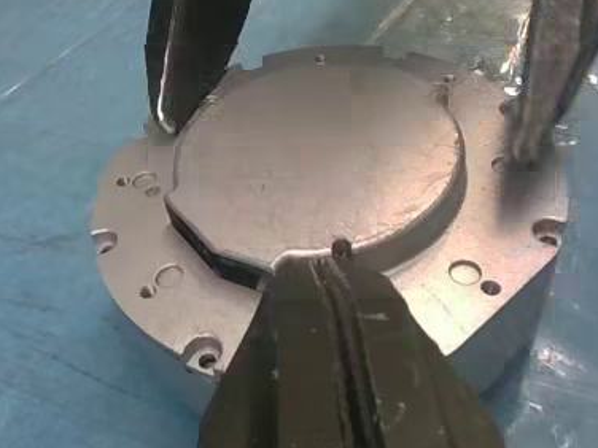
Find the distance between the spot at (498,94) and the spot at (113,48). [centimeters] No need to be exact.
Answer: Somewhere around 16cm.
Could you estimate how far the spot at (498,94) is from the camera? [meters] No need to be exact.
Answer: 0.13m from the camera.
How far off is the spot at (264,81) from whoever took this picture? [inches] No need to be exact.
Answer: 5in, roughly.
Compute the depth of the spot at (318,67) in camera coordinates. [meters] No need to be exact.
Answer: The depth is 0.14m.
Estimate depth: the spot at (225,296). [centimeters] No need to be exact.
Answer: Around 11cm.
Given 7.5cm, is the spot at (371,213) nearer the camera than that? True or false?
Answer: False
